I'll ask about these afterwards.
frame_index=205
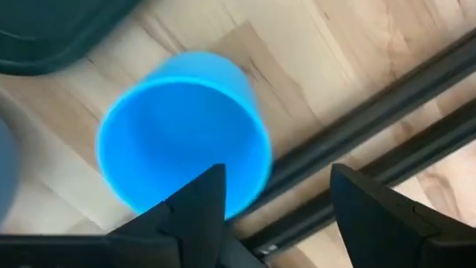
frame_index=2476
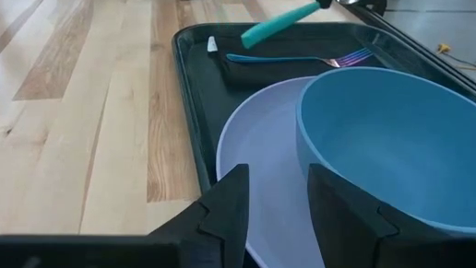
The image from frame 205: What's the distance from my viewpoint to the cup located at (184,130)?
0.24 m
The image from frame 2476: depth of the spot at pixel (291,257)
0.21 m
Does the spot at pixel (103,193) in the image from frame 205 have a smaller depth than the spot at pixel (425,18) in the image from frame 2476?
yes
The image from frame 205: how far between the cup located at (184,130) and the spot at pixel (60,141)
0.10 m
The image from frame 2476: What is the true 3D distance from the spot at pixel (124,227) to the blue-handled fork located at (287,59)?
0.30 m
